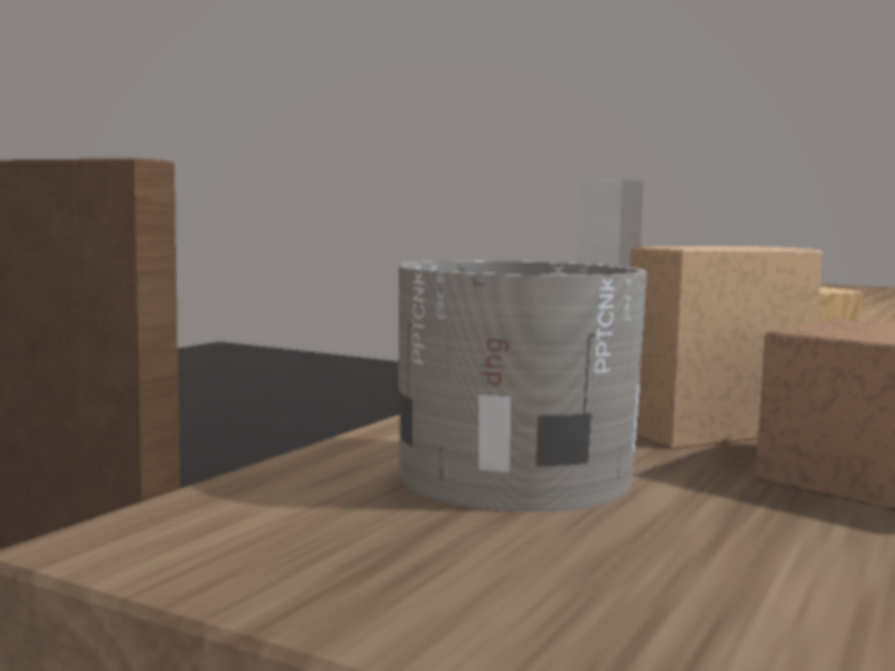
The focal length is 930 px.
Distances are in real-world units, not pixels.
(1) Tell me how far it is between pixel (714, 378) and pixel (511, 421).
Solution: 11.4 centimetres.
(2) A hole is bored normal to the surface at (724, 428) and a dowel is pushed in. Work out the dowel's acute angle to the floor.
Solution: 0 deg.
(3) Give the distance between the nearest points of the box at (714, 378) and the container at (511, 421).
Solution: 3.2 centimetres.
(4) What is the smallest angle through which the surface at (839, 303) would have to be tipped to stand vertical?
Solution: 1 deg.
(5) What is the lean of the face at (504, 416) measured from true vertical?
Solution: 1 deg.
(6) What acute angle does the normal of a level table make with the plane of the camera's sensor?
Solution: 7 deg.
